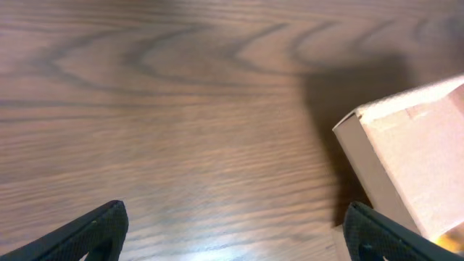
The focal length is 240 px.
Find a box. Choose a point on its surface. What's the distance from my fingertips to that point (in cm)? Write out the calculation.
Where the fingertips would meet: pixel (231, 214), depth ≈ 9.5 cm
Box: pixel (400, 133), depth ≈ 25.1 cm
Forward = object depth − fingertip depth = 25.1 − 9.5 = 15.6 cm
Right of the fingertips ≈ 18.1 cm
Down from the fingertips ≈ -3.0 cm
Total distance = √(forward² + right² + down²) = √(15.6² + 18.1² + (-3.0)²) = 24.1 cm
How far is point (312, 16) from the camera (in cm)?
33.9
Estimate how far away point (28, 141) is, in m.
0.23
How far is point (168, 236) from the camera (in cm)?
25.4
